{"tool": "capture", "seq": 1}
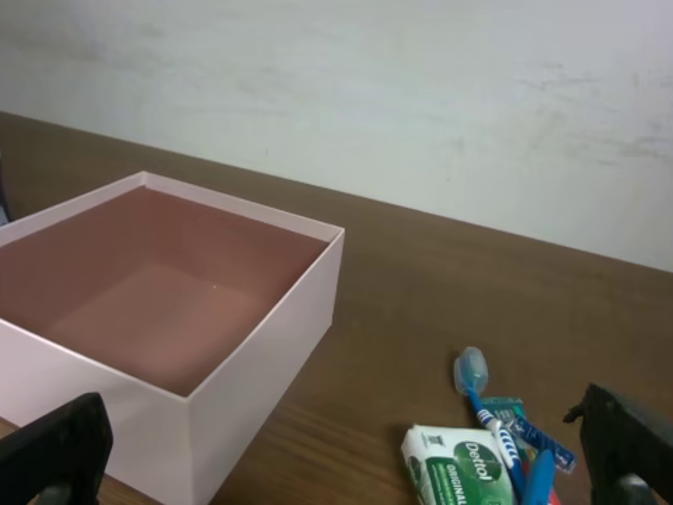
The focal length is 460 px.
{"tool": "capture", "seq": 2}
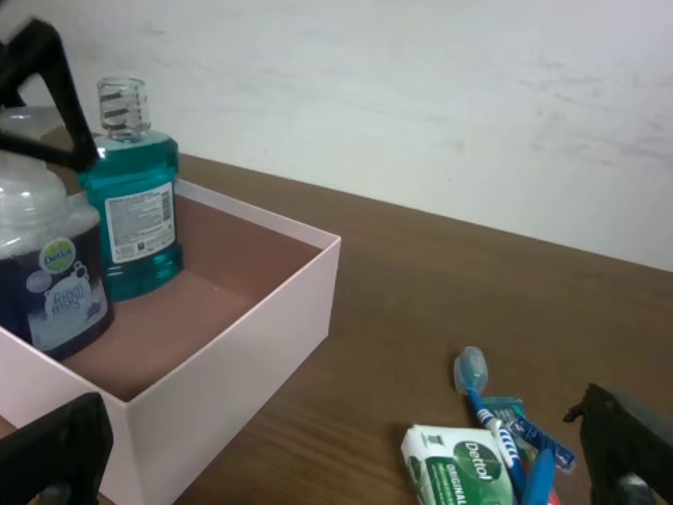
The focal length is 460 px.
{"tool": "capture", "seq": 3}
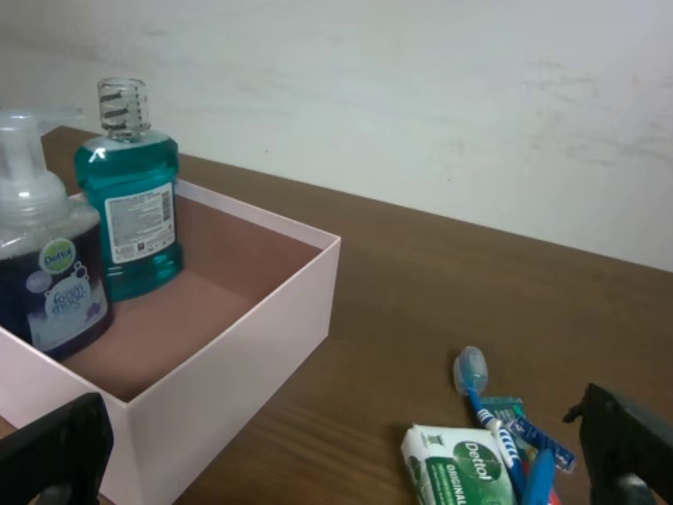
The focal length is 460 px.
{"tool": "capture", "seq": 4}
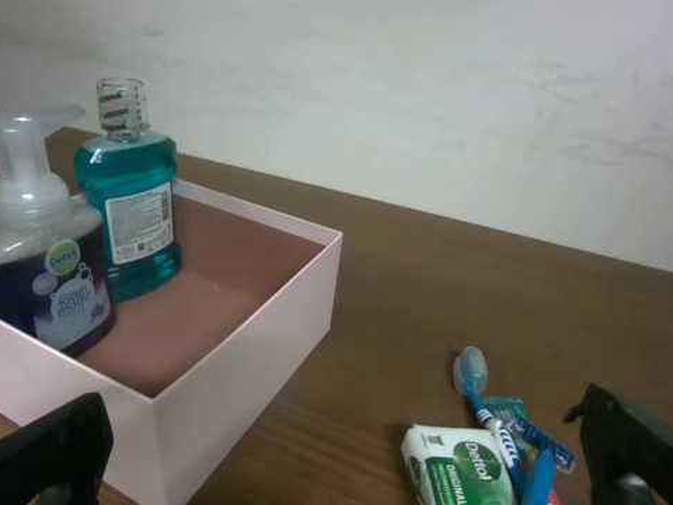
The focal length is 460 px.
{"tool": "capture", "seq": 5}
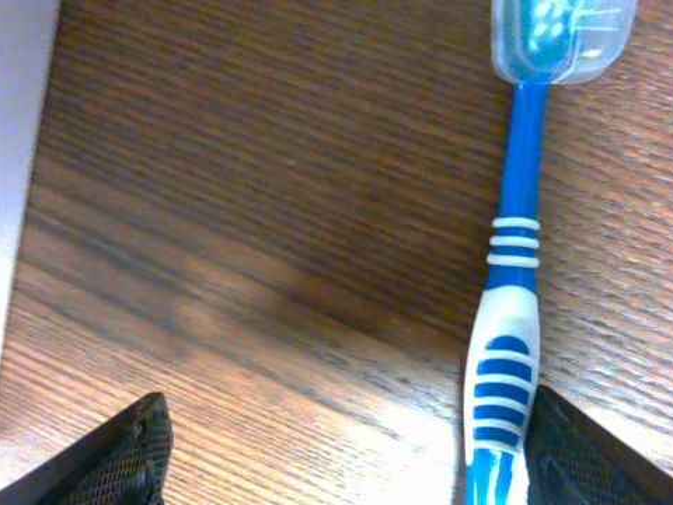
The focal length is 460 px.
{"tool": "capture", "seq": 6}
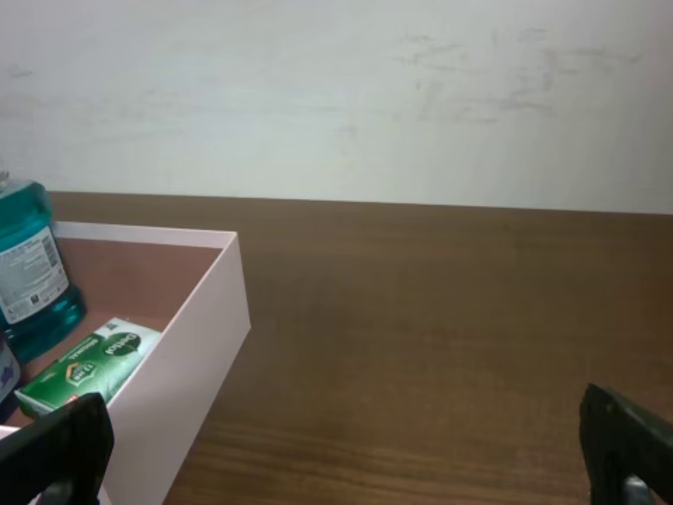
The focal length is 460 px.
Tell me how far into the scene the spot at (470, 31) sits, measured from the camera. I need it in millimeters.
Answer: 509 millimeters.
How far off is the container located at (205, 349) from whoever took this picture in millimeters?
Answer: About 298 millimeters.
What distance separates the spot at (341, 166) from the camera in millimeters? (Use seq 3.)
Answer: It's about 637 millimeters away.
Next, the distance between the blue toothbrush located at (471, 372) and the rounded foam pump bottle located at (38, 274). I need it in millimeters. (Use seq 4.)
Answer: roughly 291 millimeters
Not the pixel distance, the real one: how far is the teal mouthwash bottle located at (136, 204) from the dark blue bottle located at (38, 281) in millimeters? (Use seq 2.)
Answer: Somewhere around 97 millimeters.
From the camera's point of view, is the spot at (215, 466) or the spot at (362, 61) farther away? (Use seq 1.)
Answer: The spot at (362, 61) is the more distant one.
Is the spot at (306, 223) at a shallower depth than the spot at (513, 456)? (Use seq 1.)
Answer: no
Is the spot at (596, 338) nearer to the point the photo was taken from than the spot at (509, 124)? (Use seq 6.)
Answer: yes
